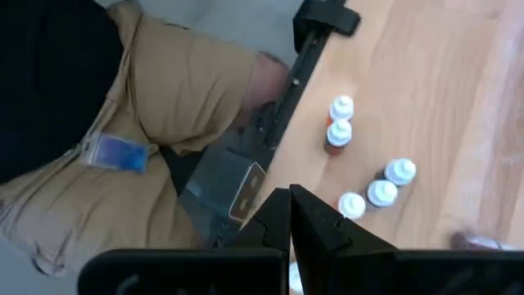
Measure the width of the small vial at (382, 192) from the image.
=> The real-world width of the small vial at (382, 192) is close to 1.9 cm.
